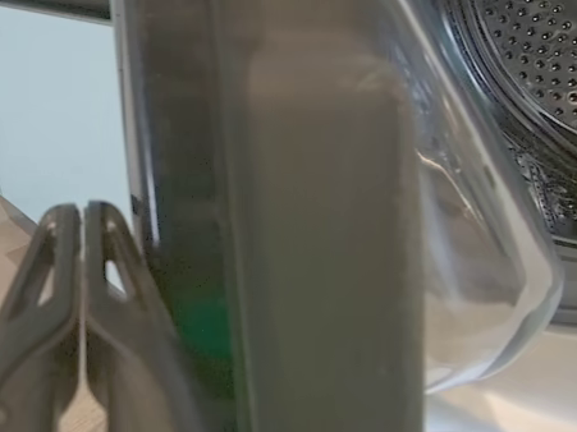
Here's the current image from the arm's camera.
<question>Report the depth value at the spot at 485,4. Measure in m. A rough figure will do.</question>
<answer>0.40 m</answer>
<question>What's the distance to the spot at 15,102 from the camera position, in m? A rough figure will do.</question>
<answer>0.88 m</answer>
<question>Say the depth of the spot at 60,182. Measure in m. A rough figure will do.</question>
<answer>0.88 m</answer>
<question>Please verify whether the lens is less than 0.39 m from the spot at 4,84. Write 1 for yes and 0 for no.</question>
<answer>0</answer>
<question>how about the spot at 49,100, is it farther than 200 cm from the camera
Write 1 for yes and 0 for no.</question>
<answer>0</answer>
